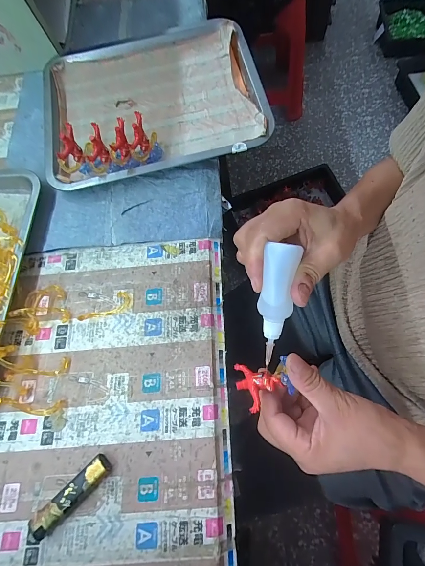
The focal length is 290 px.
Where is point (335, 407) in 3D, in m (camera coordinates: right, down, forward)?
(0.100, 0.100, 0.225)

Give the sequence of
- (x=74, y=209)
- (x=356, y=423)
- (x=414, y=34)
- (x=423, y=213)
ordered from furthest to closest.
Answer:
(x=414, y=34) > (x=74, y=209) > (x=423, y=213) > (x=356, y=423)

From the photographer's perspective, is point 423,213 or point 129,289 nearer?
point 423,213

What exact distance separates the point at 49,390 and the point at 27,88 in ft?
1.559

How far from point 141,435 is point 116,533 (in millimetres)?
82

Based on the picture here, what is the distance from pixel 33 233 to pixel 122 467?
30.1 cm

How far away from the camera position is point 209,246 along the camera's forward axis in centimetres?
36.3

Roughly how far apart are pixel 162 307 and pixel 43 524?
0.220 metres

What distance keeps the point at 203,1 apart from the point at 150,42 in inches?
6.35

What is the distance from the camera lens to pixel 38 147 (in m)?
0.442

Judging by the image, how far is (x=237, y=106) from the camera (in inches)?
16.35

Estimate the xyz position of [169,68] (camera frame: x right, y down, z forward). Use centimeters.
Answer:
(-6.5, -34.3, 46.3)

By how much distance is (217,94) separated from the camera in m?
0.432

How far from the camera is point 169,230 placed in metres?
0.375

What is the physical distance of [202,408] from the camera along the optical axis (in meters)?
0.303

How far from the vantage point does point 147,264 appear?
36.6 cm

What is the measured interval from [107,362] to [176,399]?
88 millimetres

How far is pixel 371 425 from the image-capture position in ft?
0.705

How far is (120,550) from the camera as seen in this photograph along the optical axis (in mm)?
276

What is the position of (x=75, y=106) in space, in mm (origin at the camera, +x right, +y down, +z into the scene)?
(-208, -274, 465)

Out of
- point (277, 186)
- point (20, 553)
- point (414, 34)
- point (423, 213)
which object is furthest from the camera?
point (414, 34)

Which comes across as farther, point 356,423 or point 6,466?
point 6,466

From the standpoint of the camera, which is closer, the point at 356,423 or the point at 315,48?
the point at 356,423
